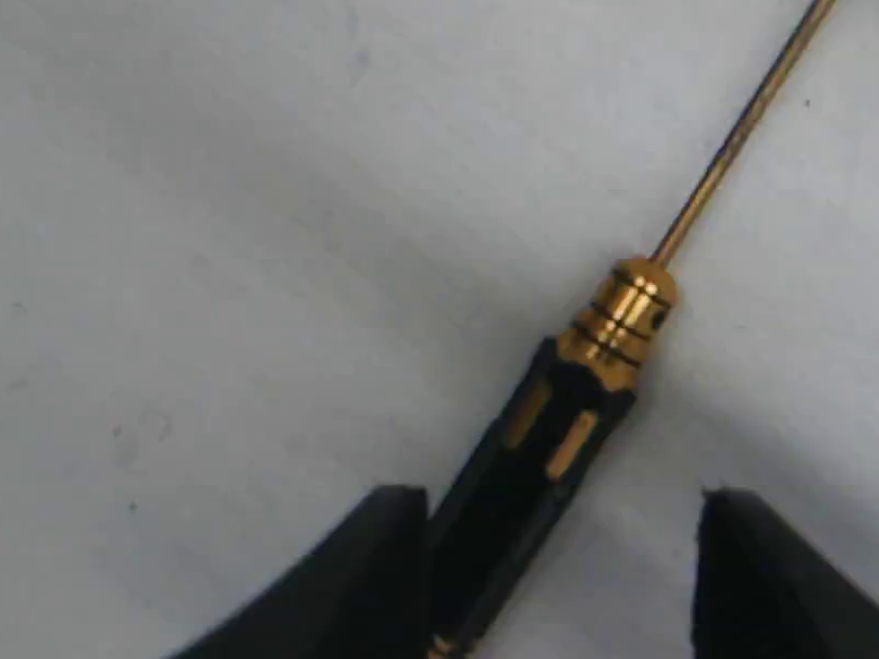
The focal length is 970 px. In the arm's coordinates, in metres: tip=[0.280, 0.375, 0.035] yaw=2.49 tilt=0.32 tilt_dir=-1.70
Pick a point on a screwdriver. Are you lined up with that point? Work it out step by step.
Screwdriver: at (542, 459)
Where the gripper would land: (605, 468)
Offset right in the picture ≈ -0.009 m
Offset up in the picture ≈ 0.004 m
Picture right, in the arm's axes = (cos(yaw), sin(yaw)) = (cos(2.49), sin(2.49)) = (-0.795, 0.606)
Picture up, in the arm's axes = (-sin(yaw), cos(yaw)) = (-0.606, -0.795)
Move = offset right × picture right + offset up × picture up = -0.009 × (-0.795, 0.606) + 0.004 × (-0.606, -0.795) = (0.005, -0.009) m
Goal = tip + move = (0.280, 0.375) + (0.005, -0.009) = (0.285, 0.366) m
Length of the move = √(0.005² + (-0.009)²) = 0.010 m
Lined up (within 0.02 m)? 0.010 < 0.02, so yes
